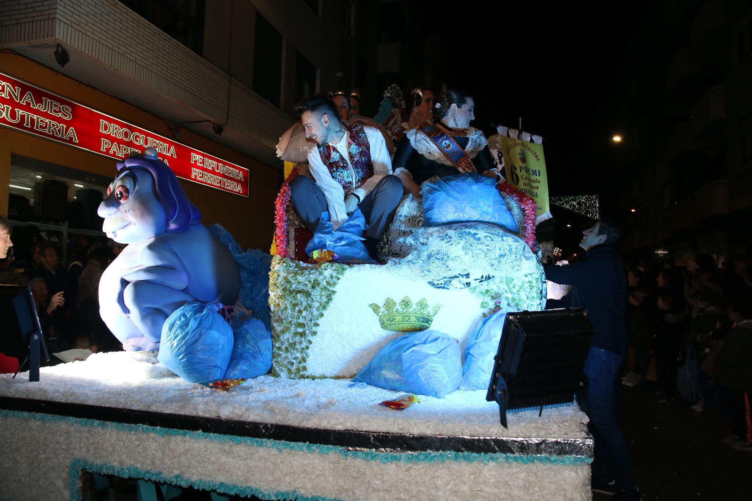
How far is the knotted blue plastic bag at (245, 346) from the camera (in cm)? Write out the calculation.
Edge pixels: (251, 314), (250, 378)
True size ≈ 34.3 cm
Apparent size = sqrt((251 - 250)^2 + (378 - 314)^2) = 64 px
Focal length ≈ 510 px
Depth = focal length * true size / apparent size = 510 * 34.3 / 64 = 273.3 cm
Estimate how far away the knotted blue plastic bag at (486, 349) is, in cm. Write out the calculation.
Edge pixels: (489, 315), (471, 390)
True size ≈ 36.3 cm
Apparent size = sqrt((489 - 471)^2 + (390 - 315)^2) = 77 px
Depth = focal length * true size / apparent size = 510 * 36.3 / 77 = 240.4 cm
